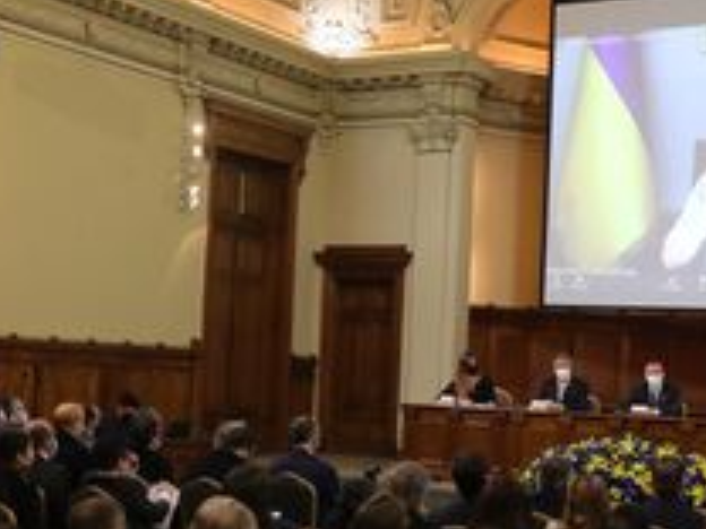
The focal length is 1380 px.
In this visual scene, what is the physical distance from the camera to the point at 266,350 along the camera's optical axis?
13.9m

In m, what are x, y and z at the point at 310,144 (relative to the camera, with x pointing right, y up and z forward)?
(-0.45, 1.25, 14.38)

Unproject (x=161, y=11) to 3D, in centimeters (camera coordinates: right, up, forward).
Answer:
(-167, 220, 1195)

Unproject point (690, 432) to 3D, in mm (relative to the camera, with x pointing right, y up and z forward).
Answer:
(2556, -1278, 10643)

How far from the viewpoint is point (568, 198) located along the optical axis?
13242 millimetres

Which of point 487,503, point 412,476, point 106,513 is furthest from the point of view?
point 412,476

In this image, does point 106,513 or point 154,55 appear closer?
point 106,513

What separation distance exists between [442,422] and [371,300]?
2.77m

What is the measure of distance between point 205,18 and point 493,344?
4803 millimetres

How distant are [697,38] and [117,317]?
227 inches

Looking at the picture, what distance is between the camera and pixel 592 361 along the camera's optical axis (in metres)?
14.5

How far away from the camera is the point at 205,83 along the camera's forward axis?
1271cm

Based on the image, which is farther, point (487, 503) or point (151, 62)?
point (151, 62)

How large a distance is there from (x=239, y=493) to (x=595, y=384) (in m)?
9.92

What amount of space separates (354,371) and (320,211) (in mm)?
1717

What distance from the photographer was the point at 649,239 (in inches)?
504

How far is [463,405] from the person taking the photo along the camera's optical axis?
38.6 ft

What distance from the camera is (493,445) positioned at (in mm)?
11446

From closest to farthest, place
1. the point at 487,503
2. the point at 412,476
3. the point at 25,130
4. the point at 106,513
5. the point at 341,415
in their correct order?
1. the point at 106,513
2. the point at 487,503
3. the point at 412,476
4. the point at 25,130
5. the point at 341,415

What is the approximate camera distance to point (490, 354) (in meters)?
14.8

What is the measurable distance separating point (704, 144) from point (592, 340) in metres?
2.78

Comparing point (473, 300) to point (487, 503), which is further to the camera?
point (473, 300)

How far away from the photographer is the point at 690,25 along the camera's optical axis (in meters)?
12.7
